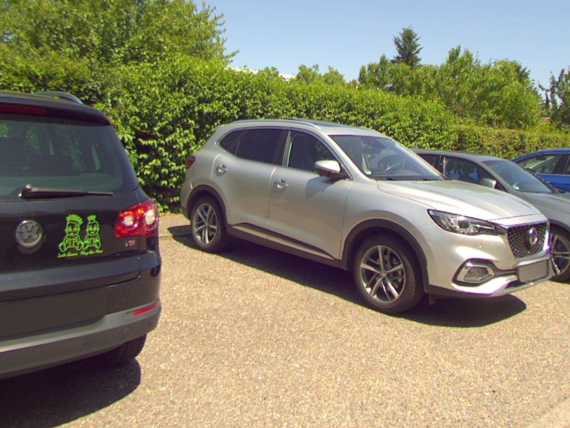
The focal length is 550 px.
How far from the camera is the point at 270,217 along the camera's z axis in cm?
606

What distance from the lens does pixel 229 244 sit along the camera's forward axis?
22.8 feet

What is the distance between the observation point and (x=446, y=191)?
4850 mm

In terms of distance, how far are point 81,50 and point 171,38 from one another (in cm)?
273

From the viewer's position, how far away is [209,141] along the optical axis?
7.24 meters

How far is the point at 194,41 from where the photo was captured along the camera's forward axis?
468 inches

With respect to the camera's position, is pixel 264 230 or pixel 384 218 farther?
pixel 264 230

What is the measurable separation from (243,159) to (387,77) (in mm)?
15015

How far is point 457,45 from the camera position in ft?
57.9

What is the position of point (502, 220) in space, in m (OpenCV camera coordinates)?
(1.81, 0.05, 4.68)

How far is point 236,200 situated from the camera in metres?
6.50

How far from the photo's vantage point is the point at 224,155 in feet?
22.2

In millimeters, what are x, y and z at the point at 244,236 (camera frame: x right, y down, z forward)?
(-474, 239, 6441)

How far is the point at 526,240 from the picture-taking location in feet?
16.0

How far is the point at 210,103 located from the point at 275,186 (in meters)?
3.63

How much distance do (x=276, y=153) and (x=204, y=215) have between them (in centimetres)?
141

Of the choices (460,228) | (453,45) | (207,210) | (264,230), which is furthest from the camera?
(453,45)

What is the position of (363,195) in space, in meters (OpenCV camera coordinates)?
(0.73, -0.17, 5.12)

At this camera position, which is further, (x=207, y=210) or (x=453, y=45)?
(x=453, y=45)

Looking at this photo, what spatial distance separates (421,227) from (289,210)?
1.59 meters

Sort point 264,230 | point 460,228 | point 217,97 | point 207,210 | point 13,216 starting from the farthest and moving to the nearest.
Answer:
point 217,97, point 207,210, point 264,230, point 460,228, point 13,216

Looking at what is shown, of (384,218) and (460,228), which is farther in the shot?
(384,218)

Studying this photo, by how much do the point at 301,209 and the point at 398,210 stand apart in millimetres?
1162
